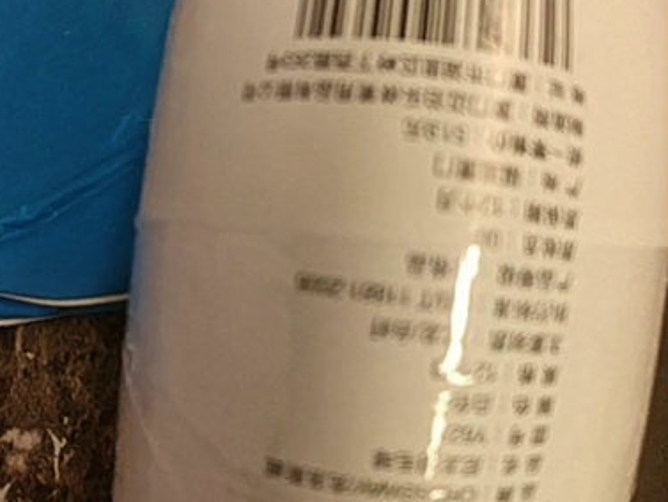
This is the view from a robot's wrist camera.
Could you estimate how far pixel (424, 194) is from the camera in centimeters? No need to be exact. 5 cm.
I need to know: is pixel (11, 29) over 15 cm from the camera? Yes.
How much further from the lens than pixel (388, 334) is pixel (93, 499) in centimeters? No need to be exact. 14 cm.
